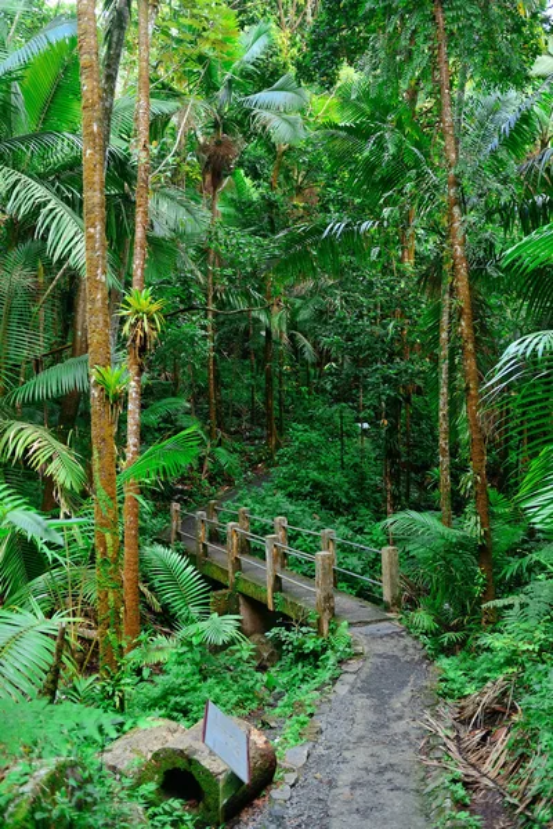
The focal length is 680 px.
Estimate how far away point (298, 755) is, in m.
5.461
